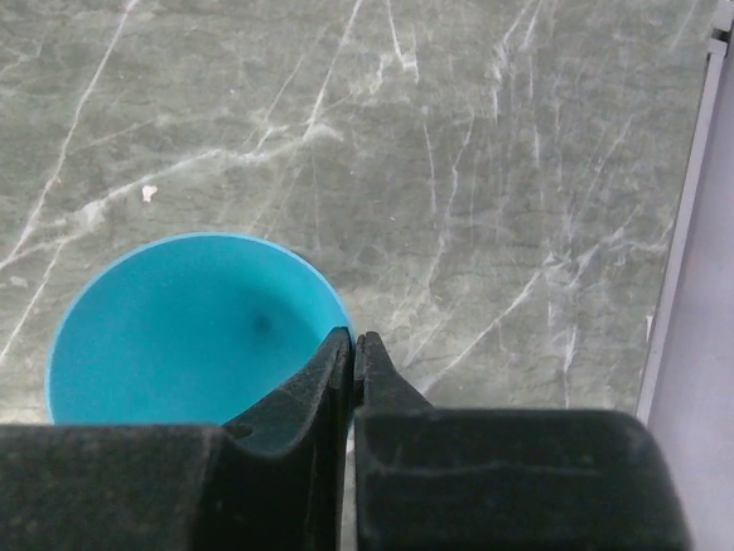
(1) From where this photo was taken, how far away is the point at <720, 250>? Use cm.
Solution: 35.2cm
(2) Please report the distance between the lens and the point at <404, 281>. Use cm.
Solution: 31.2cm
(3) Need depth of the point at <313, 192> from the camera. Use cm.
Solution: 30.1cm
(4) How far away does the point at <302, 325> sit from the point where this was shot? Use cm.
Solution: 19.2cm
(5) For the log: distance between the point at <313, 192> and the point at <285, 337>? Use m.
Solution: 0.129m
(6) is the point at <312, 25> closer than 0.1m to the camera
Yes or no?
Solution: no
